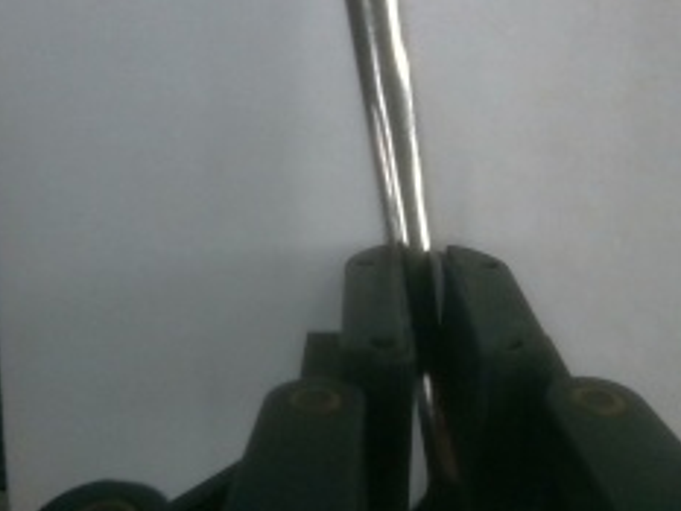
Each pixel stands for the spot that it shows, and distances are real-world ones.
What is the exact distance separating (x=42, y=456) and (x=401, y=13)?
0.327ft

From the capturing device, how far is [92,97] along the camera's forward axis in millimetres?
105

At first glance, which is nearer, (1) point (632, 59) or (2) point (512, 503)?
(2) point (512, 503)

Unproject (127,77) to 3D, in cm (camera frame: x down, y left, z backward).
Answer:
(-2.9, 3.5, -10.5)

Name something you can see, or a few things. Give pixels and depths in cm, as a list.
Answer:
- spoon (381, 80): 10.4 cm

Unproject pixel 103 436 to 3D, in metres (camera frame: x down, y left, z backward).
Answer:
(0.032, 0.042, -0.115)

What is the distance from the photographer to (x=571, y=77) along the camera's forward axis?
0.104 metres

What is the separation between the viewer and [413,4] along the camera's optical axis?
4.03 inches

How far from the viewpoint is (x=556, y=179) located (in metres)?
0.107

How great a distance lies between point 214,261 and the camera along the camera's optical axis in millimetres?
110

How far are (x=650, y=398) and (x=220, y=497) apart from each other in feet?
0.275

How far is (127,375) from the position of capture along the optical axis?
0.113m

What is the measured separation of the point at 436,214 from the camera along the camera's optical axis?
0.108 m

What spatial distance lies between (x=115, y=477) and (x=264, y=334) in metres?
0.038

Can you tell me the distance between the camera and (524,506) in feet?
0.240

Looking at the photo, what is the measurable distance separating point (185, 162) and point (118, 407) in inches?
1.78

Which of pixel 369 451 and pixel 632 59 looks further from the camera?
pixel 632 59

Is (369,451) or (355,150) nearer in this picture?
(369,451)
